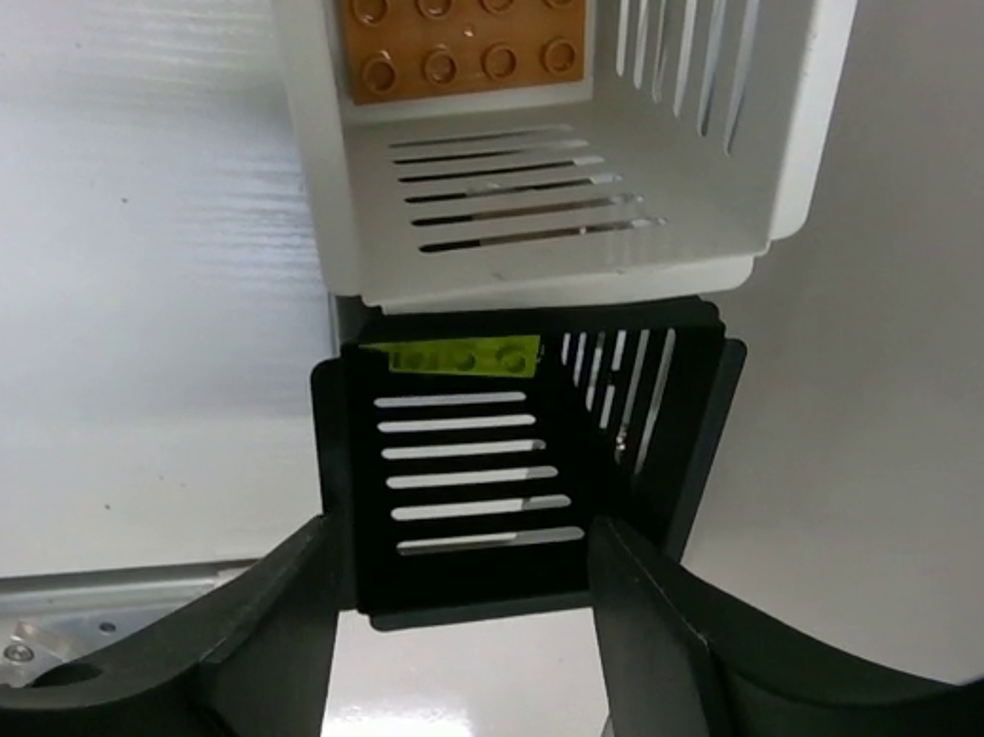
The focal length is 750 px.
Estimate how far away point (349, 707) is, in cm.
37.0
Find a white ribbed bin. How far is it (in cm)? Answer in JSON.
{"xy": [643, 180], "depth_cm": 16.6}
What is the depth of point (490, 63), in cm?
19.4
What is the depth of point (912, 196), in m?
0.258
